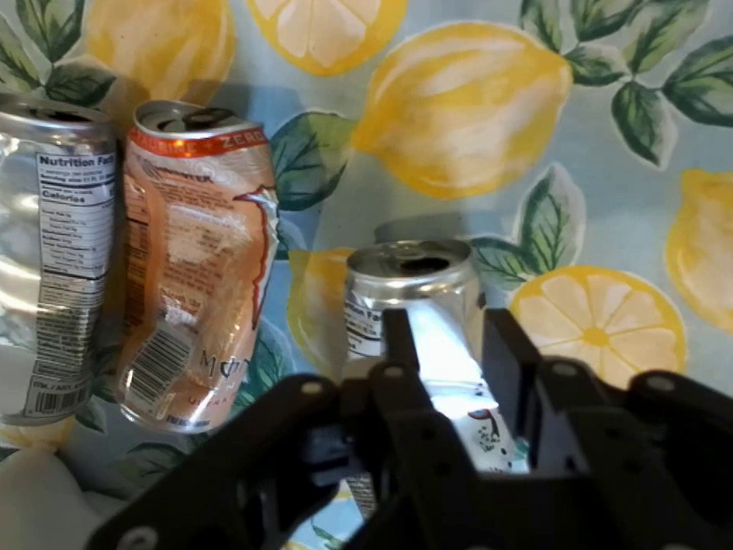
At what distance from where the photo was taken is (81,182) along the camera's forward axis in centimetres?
24.4

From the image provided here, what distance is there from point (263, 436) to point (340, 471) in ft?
0.085

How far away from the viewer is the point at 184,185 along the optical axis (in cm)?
24.0

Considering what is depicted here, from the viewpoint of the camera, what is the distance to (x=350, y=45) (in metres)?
0.247

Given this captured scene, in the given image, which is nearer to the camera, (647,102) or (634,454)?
(634,454)

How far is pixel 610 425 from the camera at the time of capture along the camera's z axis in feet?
0.330

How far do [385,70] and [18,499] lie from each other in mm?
295

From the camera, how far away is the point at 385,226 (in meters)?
0.269

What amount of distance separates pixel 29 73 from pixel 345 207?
0.170m

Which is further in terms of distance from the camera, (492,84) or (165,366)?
(165,366)

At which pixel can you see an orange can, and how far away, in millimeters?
(195, 277), 266 millimeters

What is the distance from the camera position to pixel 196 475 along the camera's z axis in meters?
0.093

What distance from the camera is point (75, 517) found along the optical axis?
31.0 centimetres

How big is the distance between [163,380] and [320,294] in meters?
0.086

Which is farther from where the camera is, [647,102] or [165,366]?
[165,366]

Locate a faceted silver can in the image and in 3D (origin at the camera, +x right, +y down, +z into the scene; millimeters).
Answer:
(33, 259), at (-153, -7, 256)

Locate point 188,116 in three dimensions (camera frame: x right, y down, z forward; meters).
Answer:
(-0.074, -0.066, 0.234)

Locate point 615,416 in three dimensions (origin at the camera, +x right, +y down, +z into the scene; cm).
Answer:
(4.4, 2.5, 10.3)

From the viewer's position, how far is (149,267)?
28.0cm
